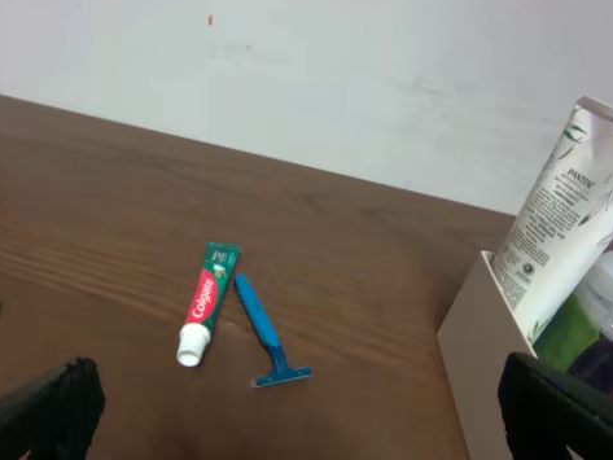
how far sideways is the toothpaste tube @ (223, 253) from the tool tip
a: left: 2.5 inches b: right: 2.5 inches
Answer:
a
Is the blue razor @ (283, 375) left or right of the gripper, and by how much (inches)?
Answer:
Left: 0.2 inches.
tcp to the toothpaste tube @ (223, 253) along the approach axis, how far
a: 3.6 inches b: 18.0 inches c: 6.1 inches d: 10.5 inches
Answer:
d
What's the fingertip-to-target distance if the target is the bottle @ (603, 341)?
a: 5.4 inches b: 9.9 inches
Answer:
b
The blue razor @ (283, 375) — how far ahead of the fingertips along the approach axis?
a: 3.8 inches b: 2.6 inches c: 5.8 inches
Answer:
c
